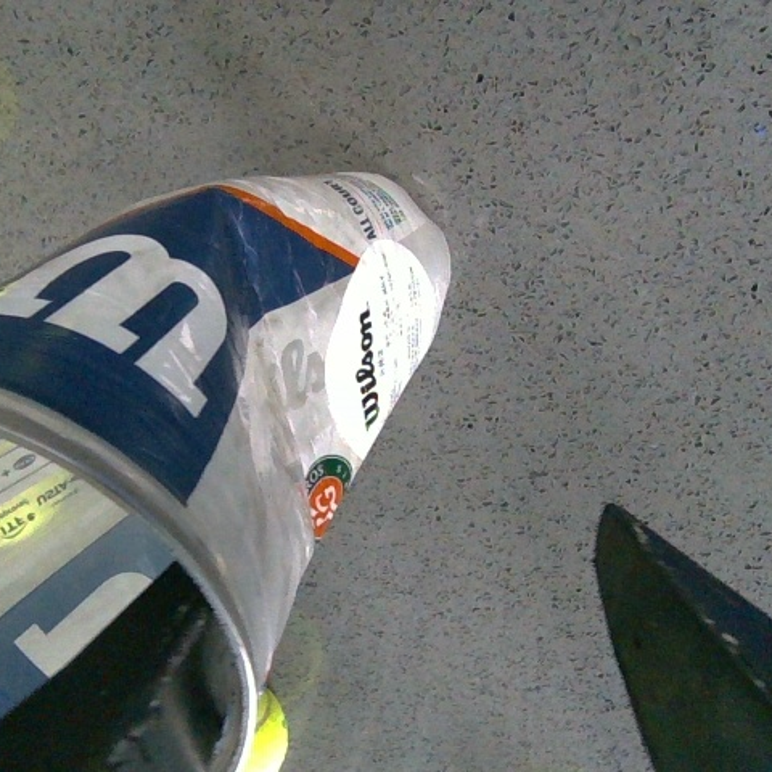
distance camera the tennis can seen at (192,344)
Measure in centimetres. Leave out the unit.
9
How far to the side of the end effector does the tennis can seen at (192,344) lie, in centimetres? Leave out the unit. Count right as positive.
-3
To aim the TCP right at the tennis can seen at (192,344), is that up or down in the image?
up
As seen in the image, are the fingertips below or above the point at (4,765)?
above
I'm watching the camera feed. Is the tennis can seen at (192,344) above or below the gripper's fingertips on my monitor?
above
